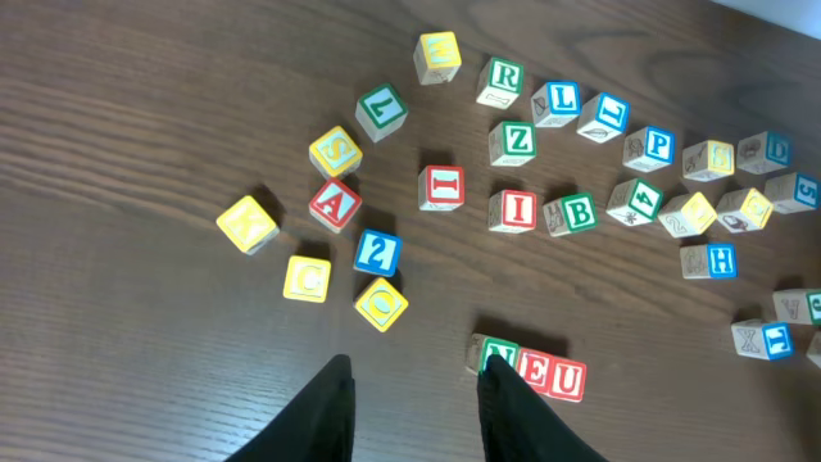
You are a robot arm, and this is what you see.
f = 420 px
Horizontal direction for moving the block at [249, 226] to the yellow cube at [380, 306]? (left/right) right
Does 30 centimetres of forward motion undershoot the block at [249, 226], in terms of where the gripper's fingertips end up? no
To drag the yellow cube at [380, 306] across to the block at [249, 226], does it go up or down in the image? up
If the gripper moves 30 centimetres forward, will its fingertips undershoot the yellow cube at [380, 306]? no
